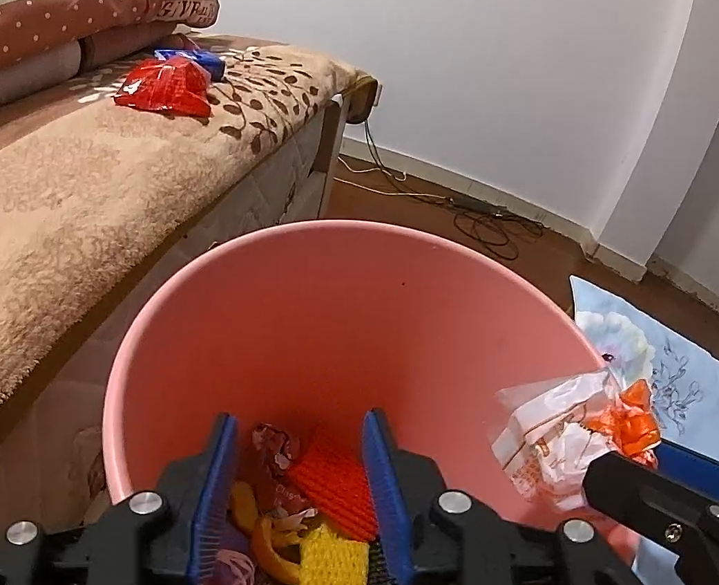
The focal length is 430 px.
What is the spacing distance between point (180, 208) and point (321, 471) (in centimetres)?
21.1

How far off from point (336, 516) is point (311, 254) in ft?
0.599

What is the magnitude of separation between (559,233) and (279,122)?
150.8 cm

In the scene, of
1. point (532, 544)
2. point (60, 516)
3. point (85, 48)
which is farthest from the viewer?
point (85, 48)

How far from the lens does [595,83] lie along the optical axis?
1.259 m

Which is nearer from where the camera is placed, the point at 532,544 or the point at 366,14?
the point at 532,544

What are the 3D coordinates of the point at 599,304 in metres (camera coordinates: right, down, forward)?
(0.182, 0.007, 0.284)

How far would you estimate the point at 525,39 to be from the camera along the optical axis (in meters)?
1.241

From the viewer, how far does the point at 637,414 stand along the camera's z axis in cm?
12.5

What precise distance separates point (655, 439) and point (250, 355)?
20.1 centimetres

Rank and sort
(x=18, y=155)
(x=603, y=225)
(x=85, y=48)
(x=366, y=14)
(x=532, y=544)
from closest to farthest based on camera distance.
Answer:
(x=532, y=544) → (x=18, y=155) → (x=85, y=48) → (x=366, y=14) → (x=603, y=225)

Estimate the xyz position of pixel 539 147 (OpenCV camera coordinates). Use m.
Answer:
(0.702, -0.553, 1.467)

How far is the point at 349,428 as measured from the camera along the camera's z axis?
308mm

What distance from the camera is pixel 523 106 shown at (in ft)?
4.563

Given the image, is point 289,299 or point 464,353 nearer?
point 289,299

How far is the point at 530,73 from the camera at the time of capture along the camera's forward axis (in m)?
1.312

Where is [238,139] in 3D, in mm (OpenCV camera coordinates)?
(-109, -144, 368)

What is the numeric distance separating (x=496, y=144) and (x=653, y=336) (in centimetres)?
139.7

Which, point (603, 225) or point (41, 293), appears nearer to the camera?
point (41, 293)

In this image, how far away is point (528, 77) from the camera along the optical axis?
4.339 ft

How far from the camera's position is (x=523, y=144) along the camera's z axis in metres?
1.477

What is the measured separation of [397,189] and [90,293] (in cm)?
139.4

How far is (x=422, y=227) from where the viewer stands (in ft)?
4.449
